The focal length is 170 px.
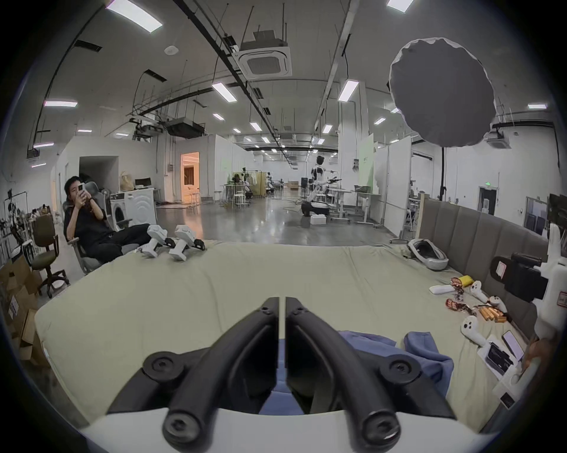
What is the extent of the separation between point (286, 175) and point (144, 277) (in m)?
7.054

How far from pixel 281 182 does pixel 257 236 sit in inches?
177.52

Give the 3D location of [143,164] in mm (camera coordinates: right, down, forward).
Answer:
(-5853, -2652, 5086)

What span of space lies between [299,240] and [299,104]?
6.398 meters

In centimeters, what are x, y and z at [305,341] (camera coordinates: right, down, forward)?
(1.1, 5.5, 6.8)

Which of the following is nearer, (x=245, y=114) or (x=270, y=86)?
(x=270, y=86)

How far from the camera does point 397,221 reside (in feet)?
8.473

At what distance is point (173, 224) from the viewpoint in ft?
11.707

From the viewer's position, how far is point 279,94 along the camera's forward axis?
17.821ft

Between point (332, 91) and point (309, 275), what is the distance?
706.0cm

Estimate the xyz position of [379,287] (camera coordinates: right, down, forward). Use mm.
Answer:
(384, 244, 576)

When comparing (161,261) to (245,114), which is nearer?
(161,261)

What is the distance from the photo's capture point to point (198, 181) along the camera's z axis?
6.575m

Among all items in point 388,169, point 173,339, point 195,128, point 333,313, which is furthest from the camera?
point 195,128

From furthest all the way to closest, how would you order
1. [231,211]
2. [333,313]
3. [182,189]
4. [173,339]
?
1. [182,189]
2. [231,211]
3. [333,313]
4. [173,339]

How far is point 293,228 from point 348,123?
15.791 feet

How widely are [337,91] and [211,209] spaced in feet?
21.015

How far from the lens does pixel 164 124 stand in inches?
185.70

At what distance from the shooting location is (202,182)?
6.566m

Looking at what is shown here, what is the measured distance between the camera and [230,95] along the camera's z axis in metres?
3.610

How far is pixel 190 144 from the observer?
6.186 meters

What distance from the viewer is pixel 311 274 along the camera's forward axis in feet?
2.302

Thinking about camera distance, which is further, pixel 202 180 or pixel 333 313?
pixel 202 180
